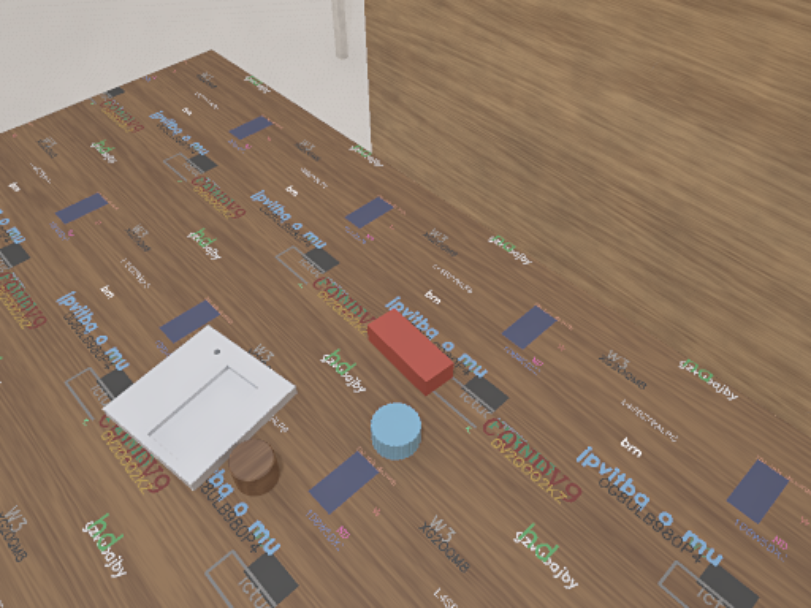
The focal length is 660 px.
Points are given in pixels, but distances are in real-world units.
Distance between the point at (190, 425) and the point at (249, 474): 6.6 centimeters
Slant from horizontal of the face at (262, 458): 0°
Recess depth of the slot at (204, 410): 0.4 centimeters
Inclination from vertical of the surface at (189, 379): 90°
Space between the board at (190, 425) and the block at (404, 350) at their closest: 6.5 centimeters
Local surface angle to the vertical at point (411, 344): 90°
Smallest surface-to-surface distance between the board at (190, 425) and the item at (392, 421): 6.0 centimeters
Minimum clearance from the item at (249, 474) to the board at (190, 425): 0.9 centimeters
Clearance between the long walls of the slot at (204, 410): 3.0 centimeters
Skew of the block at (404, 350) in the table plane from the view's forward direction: 39°
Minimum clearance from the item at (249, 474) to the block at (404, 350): 10.3 centimeters
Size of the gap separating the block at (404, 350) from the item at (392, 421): 2.1 centimeters
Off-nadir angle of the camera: 41°
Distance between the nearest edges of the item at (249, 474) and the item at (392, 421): 6.0 centimeters
